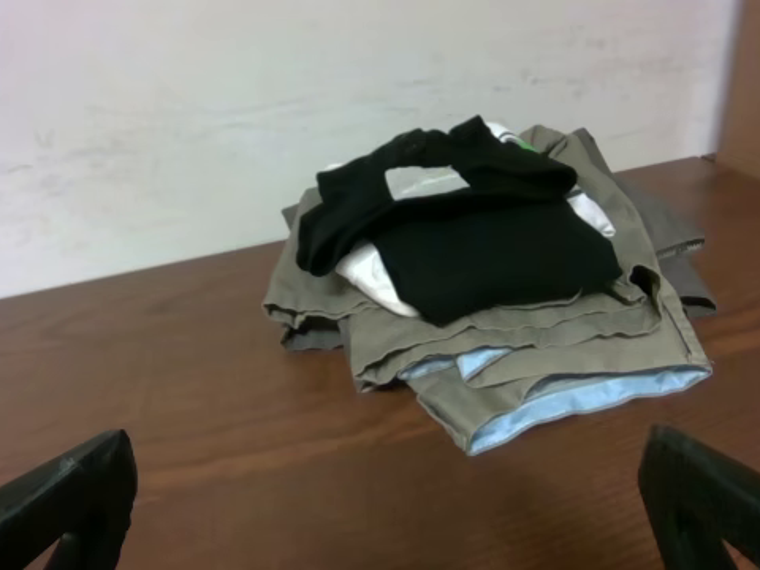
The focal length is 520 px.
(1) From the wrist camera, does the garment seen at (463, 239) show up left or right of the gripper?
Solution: right
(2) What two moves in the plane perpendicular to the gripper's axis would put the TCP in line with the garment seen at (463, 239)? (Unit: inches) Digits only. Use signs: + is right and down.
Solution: 2.0, 1.8
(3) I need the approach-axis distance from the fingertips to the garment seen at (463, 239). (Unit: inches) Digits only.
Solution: 10.0
